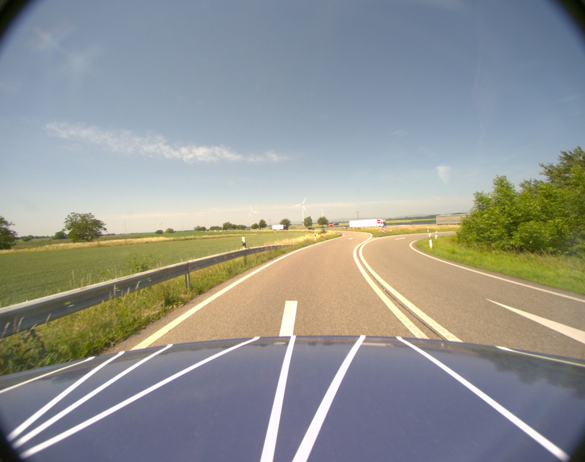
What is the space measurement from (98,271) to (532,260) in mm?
32895

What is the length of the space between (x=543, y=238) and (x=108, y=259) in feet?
141

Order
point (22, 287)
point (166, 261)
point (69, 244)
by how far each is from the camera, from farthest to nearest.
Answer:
point (69, 244) > point (166, 261) > point (22, 287)

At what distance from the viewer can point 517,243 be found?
35.4 feet

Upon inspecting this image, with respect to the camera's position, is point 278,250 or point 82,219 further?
point 82,219

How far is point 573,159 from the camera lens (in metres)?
17.1

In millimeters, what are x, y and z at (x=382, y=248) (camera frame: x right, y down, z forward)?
(7304, 1254, 16858)

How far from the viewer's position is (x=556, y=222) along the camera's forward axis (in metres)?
9.86

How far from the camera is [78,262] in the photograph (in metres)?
27.5

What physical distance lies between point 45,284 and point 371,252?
82.9 feet

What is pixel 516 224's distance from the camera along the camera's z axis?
39.2 ft

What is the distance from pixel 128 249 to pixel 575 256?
183 ft

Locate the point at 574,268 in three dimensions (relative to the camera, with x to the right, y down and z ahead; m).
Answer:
(10.18, 1.26, 7.45)

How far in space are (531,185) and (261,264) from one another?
25548mm

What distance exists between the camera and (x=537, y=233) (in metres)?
9.74

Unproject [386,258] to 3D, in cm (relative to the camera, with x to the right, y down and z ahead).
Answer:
(522, 141, 1154)

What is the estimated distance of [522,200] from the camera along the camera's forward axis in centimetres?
1182

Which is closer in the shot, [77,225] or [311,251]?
[311,251]

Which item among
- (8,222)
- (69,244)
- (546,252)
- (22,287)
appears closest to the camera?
(546,252)

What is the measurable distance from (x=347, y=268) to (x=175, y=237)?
69194mm

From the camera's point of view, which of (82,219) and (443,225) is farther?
(82,219)

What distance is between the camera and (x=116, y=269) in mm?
21452

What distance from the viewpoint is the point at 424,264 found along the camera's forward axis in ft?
31.6
